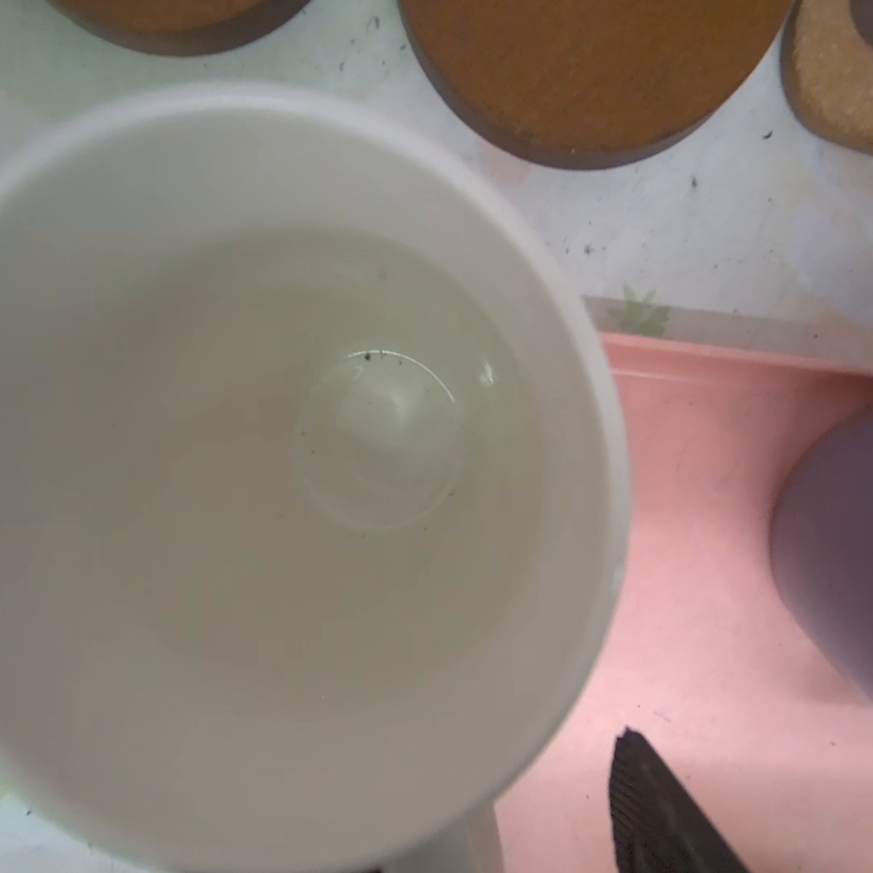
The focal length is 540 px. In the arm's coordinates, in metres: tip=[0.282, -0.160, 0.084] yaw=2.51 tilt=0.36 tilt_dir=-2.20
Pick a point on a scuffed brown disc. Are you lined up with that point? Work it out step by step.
Scuffed brown disc: at (581, 85)
Where the gripper would land: (472, 608)
Offset right in the picture ≈ 0.029 m
Offset up in the picture ≈ 0.139 m
Picture right, in the arm's axes = (cos(yaw), sin(yaw)) = (cos(2.51), sin(2.51)) = (-0.807, 0.590)
Picture up, in the arm's axes = (-sin(yaw), cos(yaw)) = (-0.590, -0.807)
Move = offset right · picture right + offset up · picture up = 0.029 · (-0.807, 0.590) + 0.139 · (-0.590, -0.807) = (-0.105, -0.095) m
Target = tip + move = (0.282, -0.160) + (-0.105, -0.095) = (0.177, -0.255) m
Length of the move = √((-0.105)² + (-0.095)²) = 0.142 m
Lined up (within 0.02 m)? 0.142 ≥ 0.02, so no
